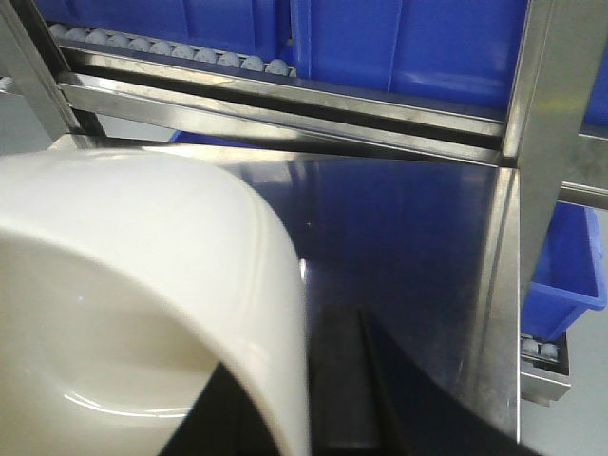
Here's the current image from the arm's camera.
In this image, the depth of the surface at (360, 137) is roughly 0.54m.
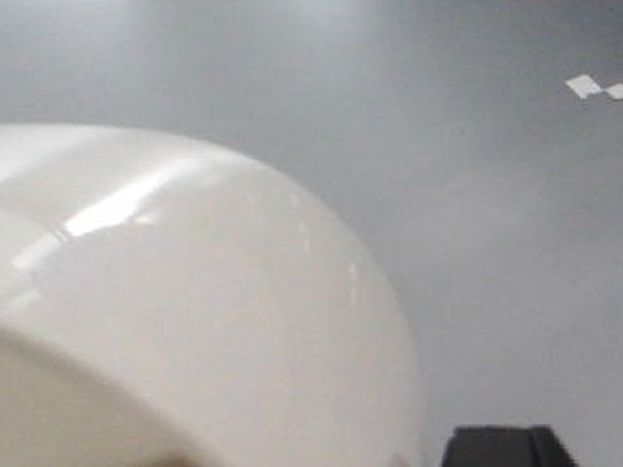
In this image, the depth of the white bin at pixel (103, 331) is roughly 0.10m.
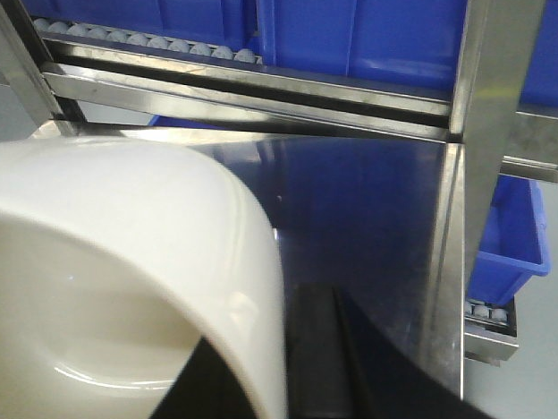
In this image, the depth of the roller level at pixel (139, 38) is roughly 0.68m.
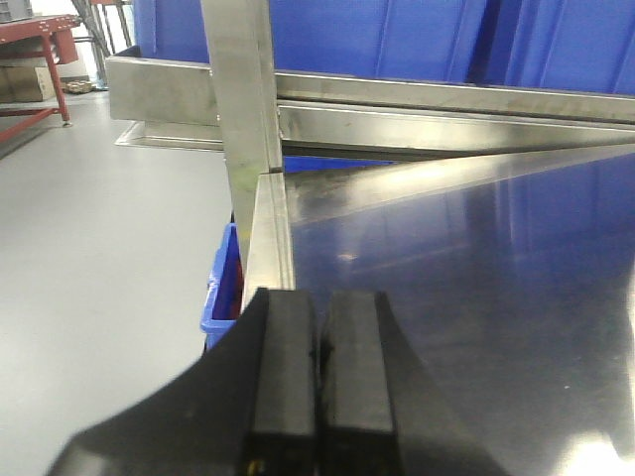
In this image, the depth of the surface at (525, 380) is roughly 0.27m.
